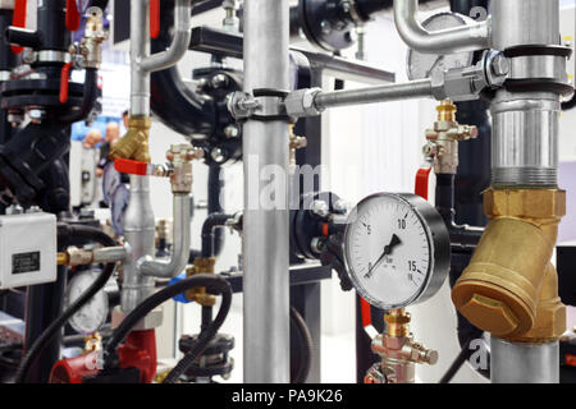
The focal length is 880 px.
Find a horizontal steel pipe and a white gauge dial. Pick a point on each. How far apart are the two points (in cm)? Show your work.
Horizontal steel pipe: at (374, 95), depth ≈ 80.6 cm
White gauge dial: at (396, 249), depth ≈ 83.1 cm
Difference across the image ≈ 14.6 cm
Depth difference = 83.1 - 80.6 = 2.5 cm
Straight-line distance = √(difference across the image² + depth difference²) = √(14.6² + 2.5²) = 14.8 cm
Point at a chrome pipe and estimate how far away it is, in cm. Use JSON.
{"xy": [137, 243], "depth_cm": 123.9}
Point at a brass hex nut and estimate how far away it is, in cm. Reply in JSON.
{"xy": [525, 203], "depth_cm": 71.3}
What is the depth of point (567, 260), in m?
0.98
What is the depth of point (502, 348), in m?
0.73
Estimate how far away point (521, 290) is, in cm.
68.6
